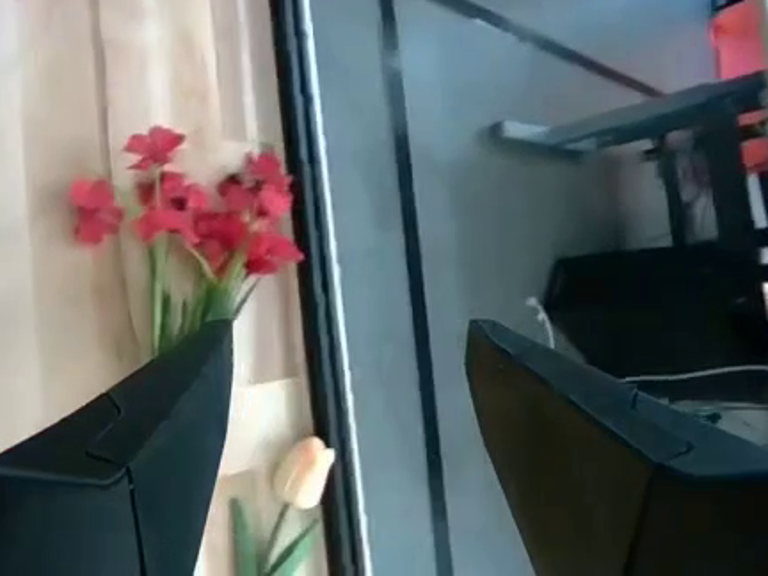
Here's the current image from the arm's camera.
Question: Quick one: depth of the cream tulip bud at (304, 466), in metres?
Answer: about 0.382 meters

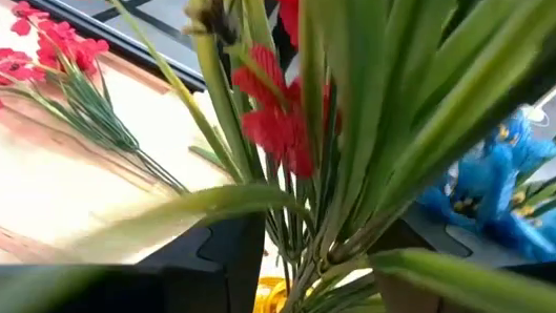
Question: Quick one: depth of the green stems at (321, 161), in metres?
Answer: about 0.085 meters

